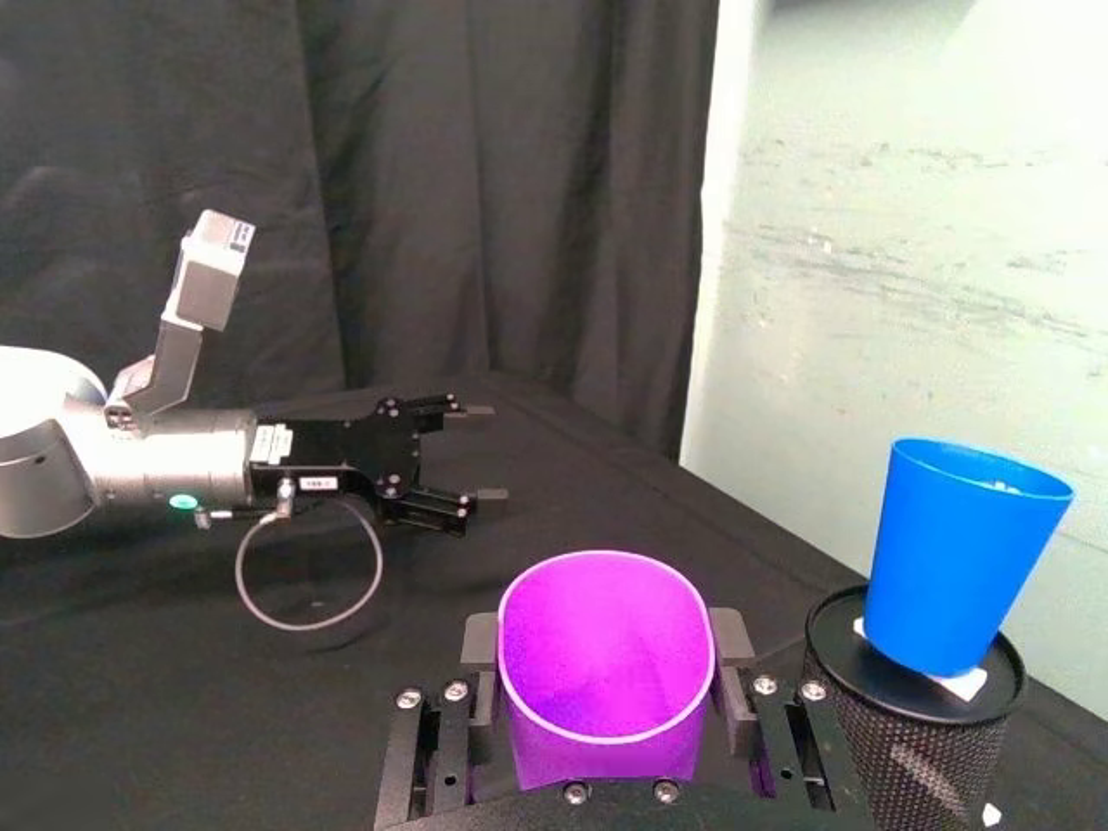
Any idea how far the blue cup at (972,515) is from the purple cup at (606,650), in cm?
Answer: It comes to 15.3 centimeters.
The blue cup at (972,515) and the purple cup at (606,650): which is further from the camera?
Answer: The blue cup lies farther out.
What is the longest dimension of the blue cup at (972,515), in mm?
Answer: It's 93 millimeters long.
